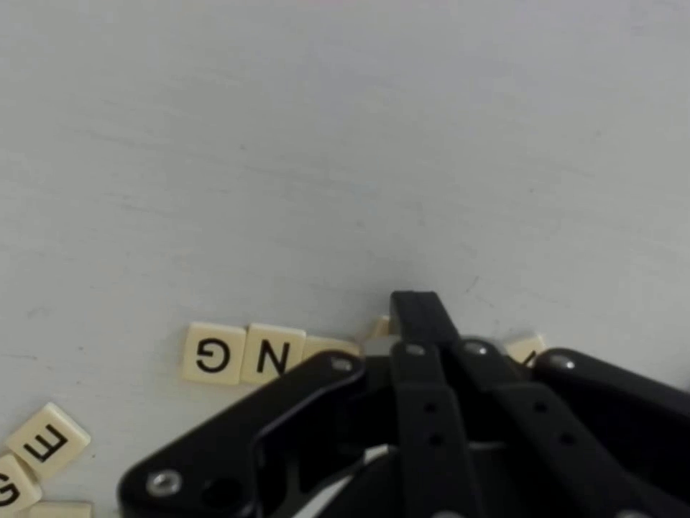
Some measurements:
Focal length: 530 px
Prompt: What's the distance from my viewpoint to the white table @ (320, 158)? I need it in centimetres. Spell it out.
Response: sixteen centimetres

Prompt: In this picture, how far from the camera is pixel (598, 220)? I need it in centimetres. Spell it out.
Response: eighteen centimetres

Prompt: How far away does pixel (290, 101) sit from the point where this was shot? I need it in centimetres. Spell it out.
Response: sixteen centimetres

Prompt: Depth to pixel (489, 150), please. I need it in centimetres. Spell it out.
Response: seventeen centimetres

